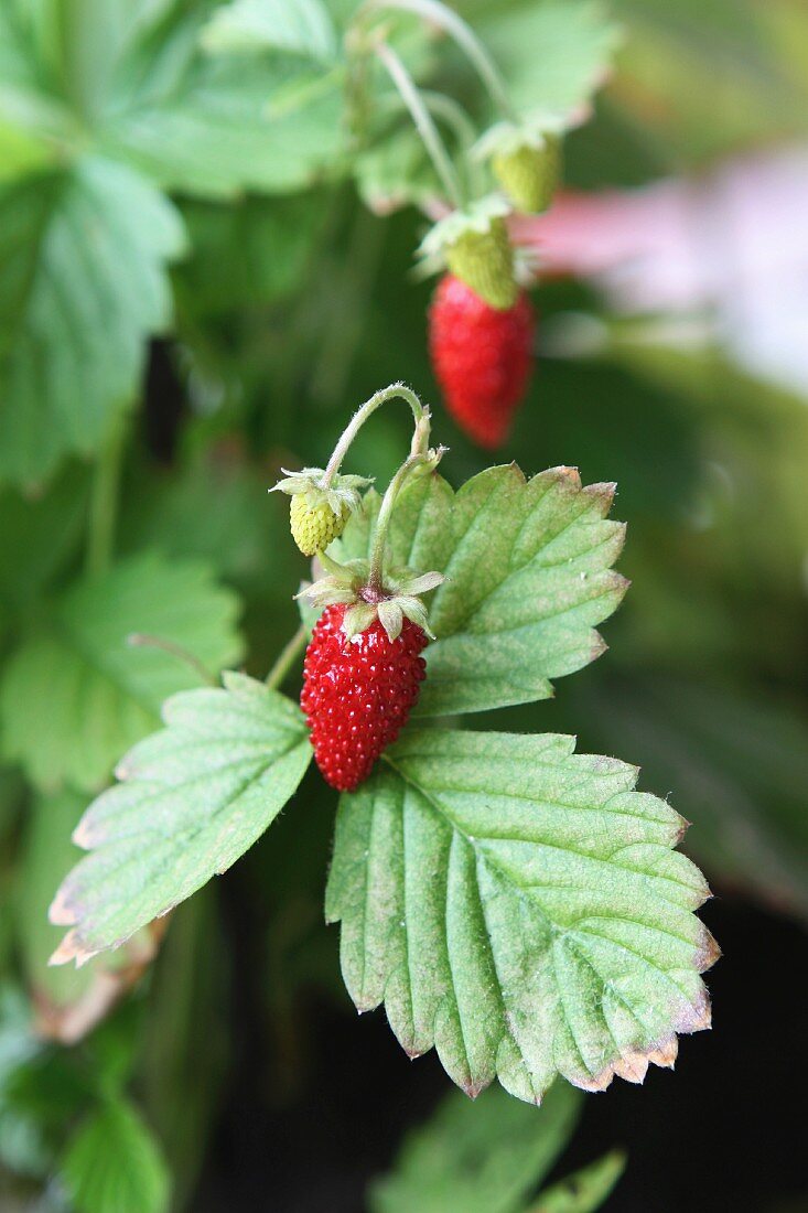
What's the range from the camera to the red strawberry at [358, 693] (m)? 0.165 m.
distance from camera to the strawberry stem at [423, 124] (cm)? 19.6 cm.
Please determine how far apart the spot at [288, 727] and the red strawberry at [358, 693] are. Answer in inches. 0.5 in.
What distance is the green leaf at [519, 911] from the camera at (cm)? 16.6 cm.
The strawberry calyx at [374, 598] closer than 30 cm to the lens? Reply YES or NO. YES.
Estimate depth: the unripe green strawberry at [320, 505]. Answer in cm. 15.8 cm.
